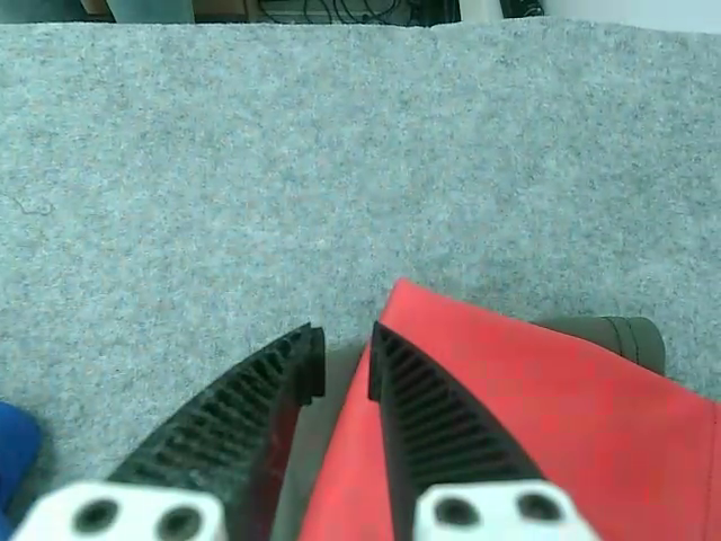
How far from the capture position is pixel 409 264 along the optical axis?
0.257 metres

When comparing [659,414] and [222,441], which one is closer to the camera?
[222,441]

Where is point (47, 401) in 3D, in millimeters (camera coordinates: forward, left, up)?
(237, 141, -63)

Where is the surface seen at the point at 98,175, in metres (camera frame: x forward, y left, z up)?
(0.266, 0.132, 0.046)

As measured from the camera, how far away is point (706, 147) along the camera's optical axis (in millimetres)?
276

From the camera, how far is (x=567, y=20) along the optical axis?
0.296 m

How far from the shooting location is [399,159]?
271 mm

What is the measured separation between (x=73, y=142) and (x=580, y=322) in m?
0.269

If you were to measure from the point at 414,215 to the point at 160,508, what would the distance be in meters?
0.208

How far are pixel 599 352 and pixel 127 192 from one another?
0.777 ft

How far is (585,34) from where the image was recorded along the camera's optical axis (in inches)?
11.54

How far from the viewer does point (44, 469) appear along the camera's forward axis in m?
0.230

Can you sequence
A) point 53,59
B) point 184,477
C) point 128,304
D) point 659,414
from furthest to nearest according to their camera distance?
point 53,59 → point 128,304 → point 659,414 → point 184,477

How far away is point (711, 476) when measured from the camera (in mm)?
202

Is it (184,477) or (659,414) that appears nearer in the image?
(184,477)

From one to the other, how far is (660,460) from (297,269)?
6.89 inches

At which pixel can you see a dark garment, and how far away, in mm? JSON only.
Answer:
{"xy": [614, 336], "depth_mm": 227}

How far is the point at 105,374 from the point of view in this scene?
0.241 meters
